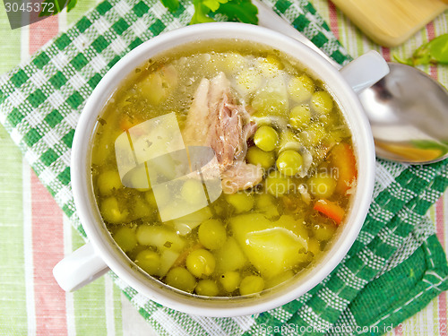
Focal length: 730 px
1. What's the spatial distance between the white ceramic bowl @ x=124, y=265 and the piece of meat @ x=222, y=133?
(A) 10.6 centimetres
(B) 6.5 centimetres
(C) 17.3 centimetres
B
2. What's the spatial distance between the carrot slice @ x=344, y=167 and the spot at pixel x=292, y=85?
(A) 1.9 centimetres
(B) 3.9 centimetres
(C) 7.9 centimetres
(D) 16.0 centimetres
B
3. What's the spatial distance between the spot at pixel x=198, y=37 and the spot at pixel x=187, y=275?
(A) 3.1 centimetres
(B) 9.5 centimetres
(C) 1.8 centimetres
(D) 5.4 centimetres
B
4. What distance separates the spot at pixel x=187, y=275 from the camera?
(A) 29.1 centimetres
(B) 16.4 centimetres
A
